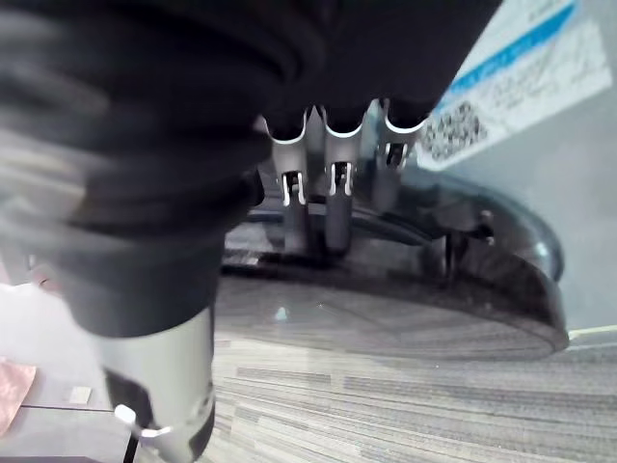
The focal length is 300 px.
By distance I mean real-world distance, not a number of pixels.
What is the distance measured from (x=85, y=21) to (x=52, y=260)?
0.144 ft

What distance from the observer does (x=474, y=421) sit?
0.49 meters

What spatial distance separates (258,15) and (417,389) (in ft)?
2.15

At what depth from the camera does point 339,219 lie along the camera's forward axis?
6.69 inches

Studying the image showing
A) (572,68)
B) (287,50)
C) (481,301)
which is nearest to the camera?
(287,50)

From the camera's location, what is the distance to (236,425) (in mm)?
1003

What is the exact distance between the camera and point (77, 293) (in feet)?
0.22

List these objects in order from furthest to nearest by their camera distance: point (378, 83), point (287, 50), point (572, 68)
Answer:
1. point (572, 68)
2. point (378, 83)
3. point (287, 50)

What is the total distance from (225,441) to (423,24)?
4.009ft

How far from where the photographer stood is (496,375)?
0.48 meters

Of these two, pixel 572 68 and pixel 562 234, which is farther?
pixel 562 234

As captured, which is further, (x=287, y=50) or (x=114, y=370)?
(x=114, y=370)

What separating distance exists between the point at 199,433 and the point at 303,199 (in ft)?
0.38

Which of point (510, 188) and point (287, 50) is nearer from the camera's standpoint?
point (287, 50)

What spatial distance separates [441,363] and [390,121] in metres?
0.56

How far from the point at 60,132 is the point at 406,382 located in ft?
2.20

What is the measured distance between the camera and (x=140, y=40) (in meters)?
0.04

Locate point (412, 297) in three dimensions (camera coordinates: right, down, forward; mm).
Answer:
(74, 32, 190)

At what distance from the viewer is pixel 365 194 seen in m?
0.20

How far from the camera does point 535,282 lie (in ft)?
0.65

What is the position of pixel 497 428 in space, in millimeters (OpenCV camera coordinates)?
(311, 278, 463)

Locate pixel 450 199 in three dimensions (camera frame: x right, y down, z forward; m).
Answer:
(0.120, -0.036, 0.232)

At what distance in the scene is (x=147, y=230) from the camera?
2.36 inches
